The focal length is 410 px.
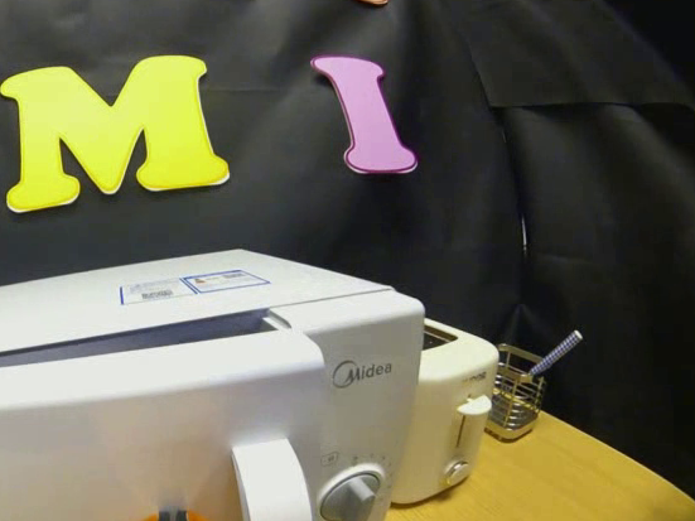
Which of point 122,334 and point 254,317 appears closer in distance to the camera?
point 122,334

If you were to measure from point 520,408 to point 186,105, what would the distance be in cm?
71.2

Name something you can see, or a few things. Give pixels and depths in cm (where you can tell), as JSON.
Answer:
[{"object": "wire utensil holder", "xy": [519, 392]}, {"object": "white microwave", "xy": [138, 295]}, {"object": "white toaster", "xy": [453, 416], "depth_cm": 30.1}, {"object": "door handle", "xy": [270, 505], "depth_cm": 10.4}]

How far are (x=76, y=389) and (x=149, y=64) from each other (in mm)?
701

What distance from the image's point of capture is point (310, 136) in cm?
71.1

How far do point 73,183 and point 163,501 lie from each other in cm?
57.6

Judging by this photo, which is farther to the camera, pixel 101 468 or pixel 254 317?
pixel 254 317

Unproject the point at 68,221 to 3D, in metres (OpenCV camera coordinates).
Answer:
(-0.400, -0.085, 0.494)

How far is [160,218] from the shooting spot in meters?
0.582

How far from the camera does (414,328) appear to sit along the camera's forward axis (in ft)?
0.617

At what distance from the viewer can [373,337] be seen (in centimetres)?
17.3

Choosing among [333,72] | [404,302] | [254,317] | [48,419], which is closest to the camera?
[48,419]

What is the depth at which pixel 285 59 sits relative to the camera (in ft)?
2.297

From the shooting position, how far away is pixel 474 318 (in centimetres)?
90.1

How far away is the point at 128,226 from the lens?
550 mm

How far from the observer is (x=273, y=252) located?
2.232ft

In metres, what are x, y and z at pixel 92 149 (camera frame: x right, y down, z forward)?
(-0.370, -0.220, 0.522)

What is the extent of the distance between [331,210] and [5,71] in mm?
633
